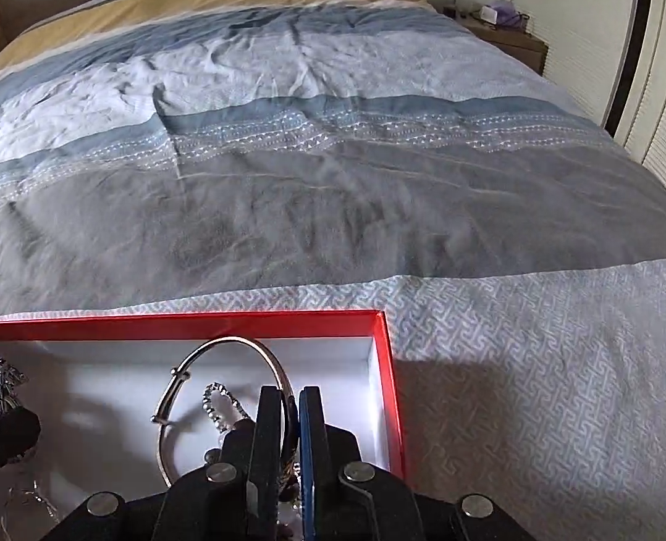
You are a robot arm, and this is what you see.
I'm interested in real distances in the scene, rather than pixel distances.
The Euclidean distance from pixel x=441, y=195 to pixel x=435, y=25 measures 65 cm.
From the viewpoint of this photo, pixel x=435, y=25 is 67 cm away.
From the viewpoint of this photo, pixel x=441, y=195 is 24 cm away.
